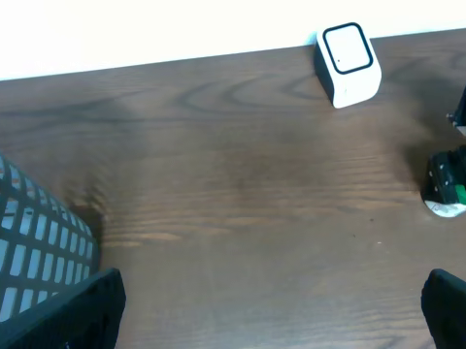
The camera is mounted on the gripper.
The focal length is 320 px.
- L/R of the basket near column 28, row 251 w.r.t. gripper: left
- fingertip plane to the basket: 0.156 m
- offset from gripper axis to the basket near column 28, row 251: left: 0.223 m, then down: 0.118 m
